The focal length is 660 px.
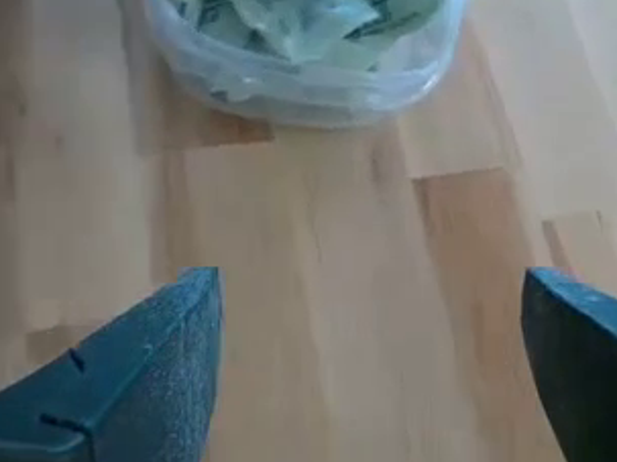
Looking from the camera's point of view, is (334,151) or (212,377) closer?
(212,377)

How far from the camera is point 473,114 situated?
0.237 metres

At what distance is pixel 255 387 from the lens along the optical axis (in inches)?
7.53

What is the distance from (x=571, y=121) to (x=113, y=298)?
0.574 ft

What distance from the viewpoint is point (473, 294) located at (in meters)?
0.215

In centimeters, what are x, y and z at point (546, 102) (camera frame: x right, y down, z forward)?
(9.0, -4.9, 24.6)

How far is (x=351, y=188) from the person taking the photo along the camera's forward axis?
0.217m

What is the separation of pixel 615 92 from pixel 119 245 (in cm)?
19.5

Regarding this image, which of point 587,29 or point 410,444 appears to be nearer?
point 410,444

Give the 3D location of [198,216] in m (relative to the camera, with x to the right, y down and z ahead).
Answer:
(-0.033, -0.005, 0.203)

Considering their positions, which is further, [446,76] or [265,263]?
[446,76]

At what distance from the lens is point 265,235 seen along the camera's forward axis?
8.10 inches

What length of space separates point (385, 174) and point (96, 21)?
0.109 metres

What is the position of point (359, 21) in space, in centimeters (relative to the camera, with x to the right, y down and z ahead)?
(1.4, -5.7, 17.7)

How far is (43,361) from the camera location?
18.1cm

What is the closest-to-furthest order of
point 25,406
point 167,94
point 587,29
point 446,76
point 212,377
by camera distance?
point 25,406 → point 212,377 → point 167,94 → point 446,76 → point 587,29

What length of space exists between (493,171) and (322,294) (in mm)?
78

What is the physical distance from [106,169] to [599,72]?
7.50 inches

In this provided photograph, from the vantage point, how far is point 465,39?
0.247 m

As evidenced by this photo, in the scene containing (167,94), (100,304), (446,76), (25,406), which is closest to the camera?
(25,406)

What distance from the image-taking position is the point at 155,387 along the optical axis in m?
0.076

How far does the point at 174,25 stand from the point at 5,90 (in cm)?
5.9

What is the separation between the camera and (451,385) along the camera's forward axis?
0.670ft
